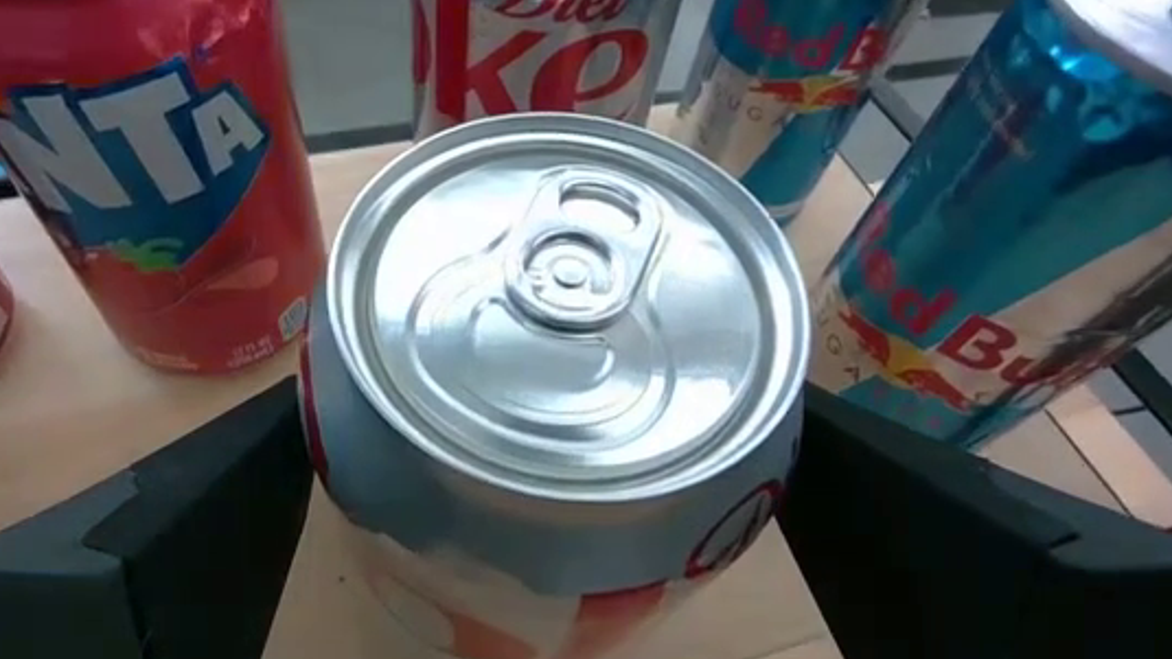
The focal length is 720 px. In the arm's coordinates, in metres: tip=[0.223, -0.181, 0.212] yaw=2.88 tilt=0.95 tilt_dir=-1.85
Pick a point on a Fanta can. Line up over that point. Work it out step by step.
Fanta can: at (141, 147)
Spot straight below the gripper: (558, 417)
Gap right in the picture ≈ -0.076 m
Gap up in the picture ≈ 0.050 m
Picture right, in the arm's axes = (cos(yaw), sin(yaw)) = (cos(2.88), sin(2.88)) = (-0.966, 0.259)
Picture up, in the arm's axes = (-sin(yaw), cos(yaw)) = (-0.259, -0.966)
Move = gap right · picture right + gap up · picture up = -0.076 · (-0.966, 0.259) + 0.050 · (-0.259, -0.966) = (0.060, -0.068) m
Goal = tip + move = (0.223, -0.181) + (0.060, -0.068) = (0.283, -0.249) m
Length of the move = √(0.060² + (-0.068)²) = 0.091 m
Lined up before moving (within 0.02 m)? 0.091 ≥ 0.02, so no
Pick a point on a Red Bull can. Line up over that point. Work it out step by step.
Red Bull can: at (1015, 233)
Spot straight below the gripper: (558, 417)
Gap right in the picture ≈ 0.077 m
Gap up in the picture ≈ 0.029 m
Picture right, in the arm's axes = (cos(yaw), sin(yaw)) = (cos(2.88), sin(2.88)) = (-0.966, 0.259)
Picture up, in the arm's axes = (-sin(yaw), cos(yaw)) = (-0.259, -0.966)
Move = gap right · picture right + gap up · picture up = 0.077 · (-0.966, 0.259) + 0.029 · (-0.259, -0.966) = (-0.082, -0.008) m
Goal = tip + move = (0.223, -0.181) + (-0.082, -0.008) = (0.141, -0.189) m
Length of the move = √((-0.082)² + (-0.008)²) = 0.082 m
Lined up before moving (within 0.02 m)? 0.082 ≥ 0.02, so no
